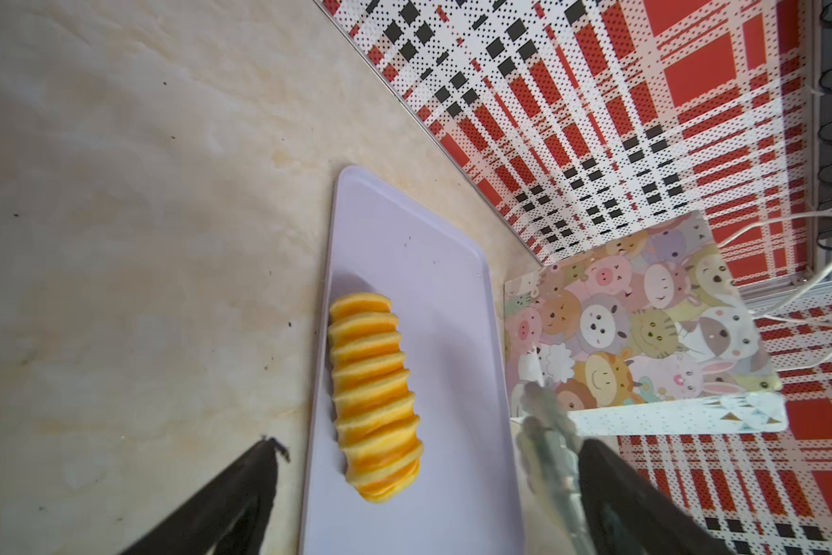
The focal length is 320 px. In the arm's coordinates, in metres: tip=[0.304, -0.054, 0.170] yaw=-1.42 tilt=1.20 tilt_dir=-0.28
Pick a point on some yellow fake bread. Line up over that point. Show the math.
Yellow fake bread: pixel (376, 423)
Spot straight below the gripper: (226, 475)
Gap right in the picture ≈ 0.077 m
Gap up in the picture ≈ 0.030 m
Picture right, in the arm's axes = (cos(yaw), sin(yaw)) = (cos(-1.42), sin(-1.42)) = (0.150, -0.989)
Picture up, in the arm's axes = (-sin(yaw), cos(yaw)) = (0.989, 0.150)
Move = gap right · picture right + gap up · picture up = 0.077 · (0.150, -0.989) + 0.030 · (0.989, 0.150) = (0.041, -0.072) m
New position = tip + move = (0.304, -0.054) + (0.041, -0.072) = (0.345, -0.126) m
Distance to move = √(0.041² + (-0.072)²) = 0.083 m
Lined up to begin with (within 0.02 m)? 0.083 ≥ 0.02, so no
